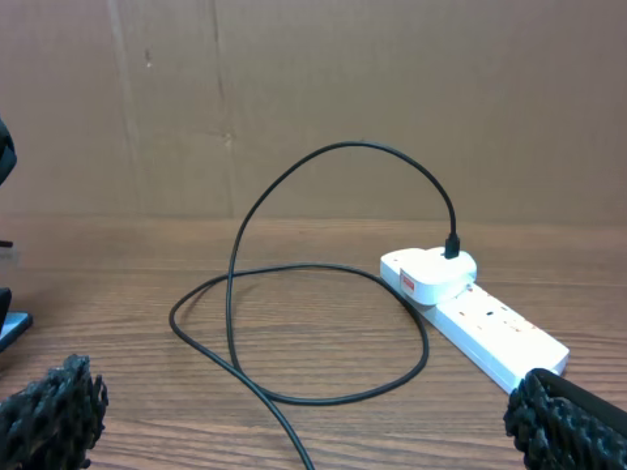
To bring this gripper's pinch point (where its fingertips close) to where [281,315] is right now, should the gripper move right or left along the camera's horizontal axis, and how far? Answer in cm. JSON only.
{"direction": "left", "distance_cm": 3.2}

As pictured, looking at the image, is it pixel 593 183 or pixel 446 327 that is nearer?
pixel 446 327

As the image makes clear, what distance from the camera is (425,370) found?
1.150ft

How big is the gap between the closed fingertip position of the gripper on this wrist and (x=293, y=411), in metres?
0.243

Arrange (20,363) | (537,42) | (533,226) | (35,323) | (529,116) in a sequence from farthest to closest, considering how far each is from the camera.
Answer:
(533,226) > (529,116) > (537,42) > (35,323) > (20,363)

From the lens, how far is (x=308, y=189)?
626mm

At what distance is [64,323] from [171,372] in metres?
0.147

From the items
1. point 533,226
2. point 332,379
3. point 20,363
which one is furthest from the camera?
point 533,226

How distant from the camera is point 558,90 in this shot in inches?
21.29

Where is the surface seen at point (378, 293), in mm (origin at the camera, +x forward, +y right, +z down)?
(454, 69, 62)

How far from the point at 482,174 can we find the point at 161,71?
46.7 centimetres

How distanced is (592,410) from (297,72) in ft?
1.811

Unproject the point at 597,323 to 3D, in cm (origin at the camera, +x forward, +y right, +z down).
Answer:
(39.9, 27.1, 8.4)

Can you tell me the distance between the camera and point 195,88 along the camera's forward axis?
22.89 inches

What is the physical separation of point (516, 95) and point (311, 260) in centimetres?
34.3

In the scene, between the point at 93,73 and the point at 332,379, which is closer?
the point at 332,379

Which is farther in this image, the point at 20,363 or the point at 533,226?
the point at 533,226

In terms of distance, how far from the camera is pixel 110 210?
669mm

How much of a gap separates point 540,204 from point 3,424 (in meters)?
0.660

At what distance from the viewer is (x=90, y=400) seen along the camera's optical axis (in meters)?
0.090

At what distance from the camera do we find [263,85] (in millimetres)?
573

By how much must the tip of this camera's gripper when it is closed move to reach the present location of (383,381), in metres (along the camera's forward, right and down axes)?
(0.246, 0.056, 0.084)

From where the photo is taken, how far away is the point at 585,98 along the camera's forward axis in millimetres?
542

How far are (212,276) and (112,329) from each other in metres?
0.123

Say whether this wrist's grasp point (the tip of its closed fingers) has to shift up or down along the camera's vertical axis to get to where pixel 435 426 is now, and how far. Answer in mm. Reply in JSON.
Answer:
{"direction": "down", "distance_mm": 102}

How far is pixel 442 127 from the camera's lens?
1.881ft

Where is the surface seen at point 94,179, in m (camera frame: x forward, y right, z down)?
(0.651, -0.336, -0.085)
